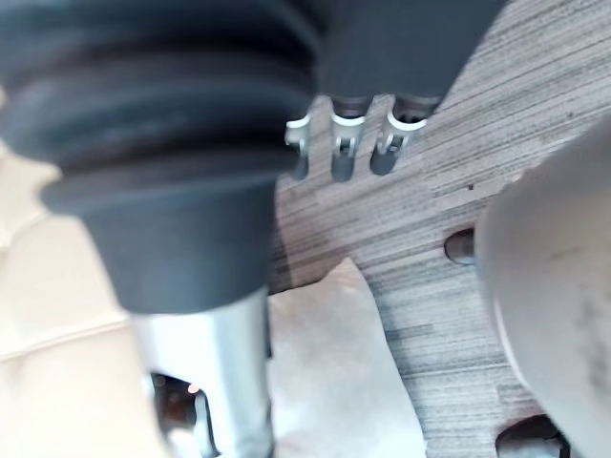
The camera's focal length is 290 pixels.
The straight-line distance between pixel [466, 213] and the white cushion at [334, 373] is 36 cm.
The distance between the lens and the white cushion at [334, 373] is 42 cm.
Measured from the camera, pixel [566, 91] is 47 cm away.
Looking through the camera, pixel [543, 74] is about 48 cm away.
